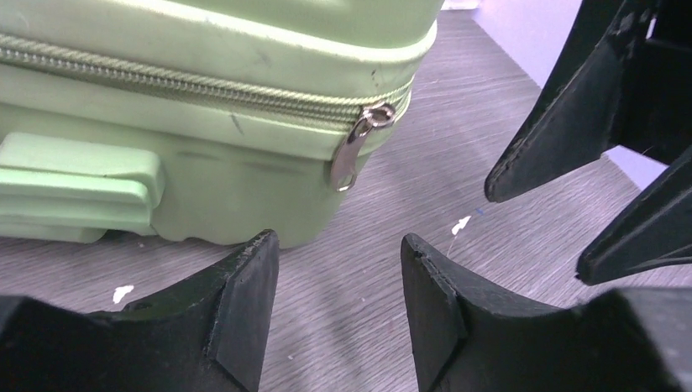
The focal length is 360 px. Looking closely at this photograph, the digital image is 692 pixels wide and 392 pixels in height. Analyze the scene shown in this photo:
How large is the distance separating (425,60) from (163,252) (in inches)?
13.66

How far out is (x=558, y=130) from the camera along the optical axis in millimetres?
156

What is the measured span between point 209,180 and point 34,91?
0.059 m

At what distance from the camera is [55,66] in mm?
93

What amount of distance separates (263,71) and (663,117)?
17.2cm

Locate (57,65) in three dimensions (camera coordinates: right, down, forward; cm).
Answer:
(-7.4, -3.4, 9.2)

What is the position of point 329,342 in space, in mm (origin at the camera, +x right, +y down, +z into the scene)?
(-9, 83, 204)

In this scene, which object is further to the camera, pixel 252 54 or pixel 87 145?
pixel 87 145

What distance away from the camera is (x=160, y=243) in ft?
0.665

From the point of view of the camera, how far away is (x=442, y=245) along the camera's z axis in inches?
10.73

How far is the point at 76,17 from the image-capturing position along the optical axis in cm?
8.4

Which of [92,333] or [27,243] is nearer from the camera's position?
[92,333]

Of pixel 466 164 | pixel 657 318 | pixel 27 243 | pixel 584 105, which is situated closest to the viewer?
pixel 657 318

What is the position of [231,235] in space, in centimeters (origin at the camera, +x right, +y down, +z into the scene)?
(-5.8, 2.0, 18.3)

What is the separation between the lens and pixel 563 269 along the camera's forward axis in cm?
30.4

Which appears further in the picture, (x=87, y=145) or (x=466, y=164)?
(x=466, y=164)

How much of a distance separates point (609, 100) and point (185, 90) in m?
0.172

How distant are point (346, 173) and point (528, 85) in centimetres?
44.1

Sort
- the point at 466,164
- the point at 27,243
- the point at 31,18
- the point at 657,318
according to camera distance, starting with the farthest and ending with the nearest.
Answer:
1. the point at 466,164
2. the point at 27,243
3. the point at 31,18
4. the point at 657,318

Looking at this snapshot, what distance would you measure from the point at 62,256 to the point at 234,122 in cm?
13.9

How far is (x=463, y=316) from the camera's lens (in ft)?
0.243

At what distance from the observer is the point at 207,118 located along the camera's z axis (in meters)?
0.113

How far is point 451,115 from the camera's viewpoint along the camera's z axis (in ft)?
1.234
